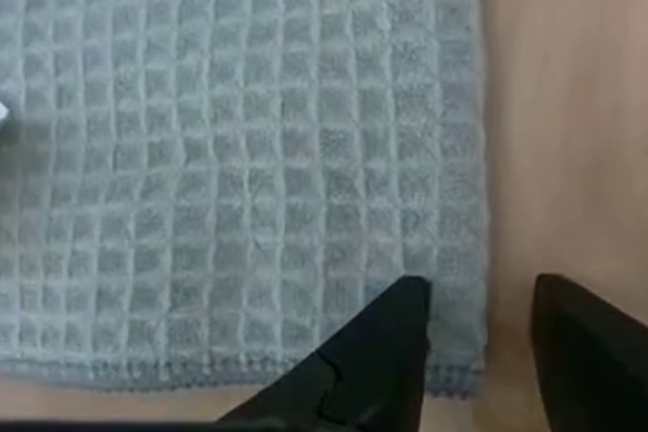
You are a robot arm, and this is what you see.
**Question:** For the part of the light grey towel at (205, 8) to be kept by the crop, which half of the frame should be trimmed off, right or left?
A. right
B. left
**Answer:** A

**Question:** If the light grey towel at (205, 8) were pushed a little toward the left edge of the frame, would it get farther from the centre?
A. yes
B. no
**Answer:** A

